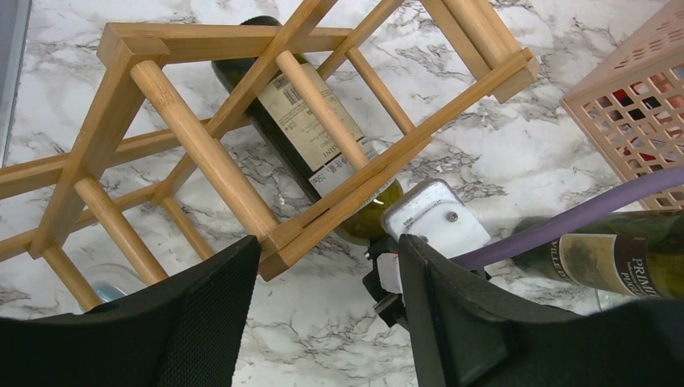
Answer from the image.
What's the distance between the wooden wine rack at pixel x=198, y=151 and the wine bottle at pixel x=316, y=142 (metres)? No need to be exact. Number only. 0.13
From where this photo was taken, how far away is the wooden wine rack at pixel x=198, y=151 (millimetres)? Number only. 154
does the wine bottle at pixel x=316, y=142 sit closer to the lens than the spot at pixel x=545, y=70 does Yes
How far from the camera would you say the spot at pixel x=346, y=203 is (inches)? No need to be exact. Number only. 7
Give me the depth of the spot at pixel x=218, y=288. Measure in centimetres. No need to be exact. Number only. 10
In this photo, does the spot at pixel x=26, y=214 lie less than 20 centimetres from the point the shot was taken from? No
